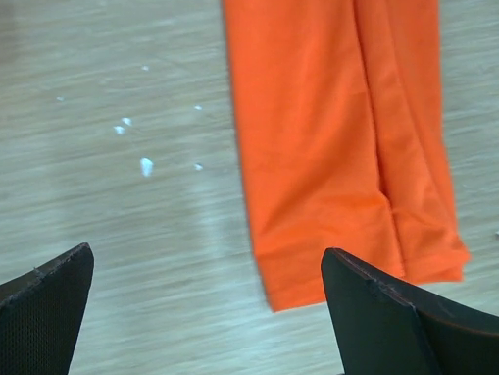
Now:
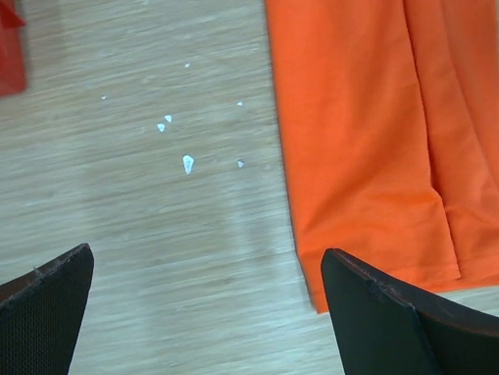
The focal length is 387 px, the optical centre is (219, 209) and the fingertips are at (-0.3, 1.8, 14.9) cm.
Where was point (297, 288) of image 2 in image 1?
[254, 288]
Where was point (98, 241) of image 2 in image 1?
[55, 245]
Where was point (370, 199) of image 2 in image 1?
[322, 202]
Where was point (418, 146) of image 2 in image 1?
[367, 152]
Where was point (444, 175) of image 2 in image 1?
[391, 179]
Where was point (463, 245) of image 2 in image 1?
[407, 246]
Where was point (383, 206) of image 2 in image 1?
[335, 209]
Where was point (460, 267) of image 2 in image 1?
[404, 266]
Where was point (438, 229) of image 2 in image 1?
[385, 230]
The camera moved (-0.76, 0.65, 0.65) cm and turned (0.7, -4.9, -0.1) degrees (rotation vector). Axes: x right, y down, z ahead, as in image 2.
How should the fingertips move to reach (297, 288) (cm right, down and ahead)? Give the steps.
Same point in image 1: (254, 288)
Lens distortion: small
With the camera's turn undone = (254, 288) rotated by (-0.7, 4.9, 0.1) degrees = (288, 294)
Parallax in x = 288 − 297 = -9 px, too small to triangulate
Depth by eye ≈ 33.8 cm
Right of the camera = (x − centre x) × depth ÷ focal length = (297 − 219) × 33.8 ÷ 387 = 6.8 cm
Down from the camera = (y − centre y) × depth ÷ focal length = (288 − 209) × 33.8 ÷ 387 = 6.9 cm
Offset = (right, down, depth) − fingertips = (6.8, 6.9, 33.8) − (-0.3, 1.8, 14.9) = (7.1, 5.1, 18.9) cm
Would the fingertips close on that exact spot? no
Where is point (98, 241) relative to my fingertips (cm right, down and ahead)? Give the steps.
Same point in image 1: (55, 245)
Lens distortion: small
With the camera's turn undone = (55, 245) rotated by (-0.7, 4.9, 0.1) degrees = (93, 248)
Parallax in y = 248 − 241 = 7 px, too small to triangulate
Depth by eye ≈ 34.4 cm
Right of the camera = (x − centre x) × depth ÷ focal length = (98 − 219) × 34.4 ÷ 387 = -10.8 cm
Down from the camera = (y − centre y) × depth ÷ focal length = (241 − 209) × 34.4 ÷ 387 = 2.8 cm
Offset = (right, down, depth) − fingertips = (-10.8, 2.8, 34.4) − (-0.3, 1.8, 14.9) = (-10.5, 1.0, 19.5) cm
Would the fingertips close on that exact spot? no
